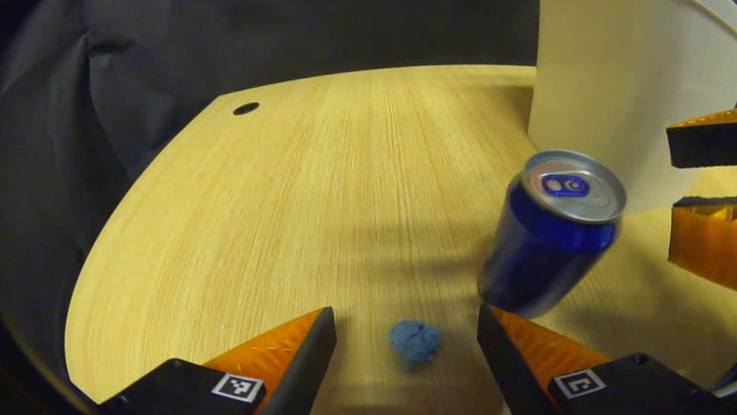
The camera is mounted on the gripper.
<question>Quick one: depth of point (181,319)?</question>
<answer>181 millimetres.</answer>
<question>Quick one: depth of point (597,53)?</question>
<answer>137 millimetres.</answer>
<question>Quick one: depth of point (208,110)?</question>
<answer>495 millimetres.</answer>
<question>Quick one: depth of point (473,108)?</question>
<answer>354 millimetres.</answer>
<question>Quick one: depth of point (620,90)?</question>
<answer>131 millimetres.</answer>
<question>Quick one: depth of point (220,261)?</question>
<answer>221 millimetres.</answer>
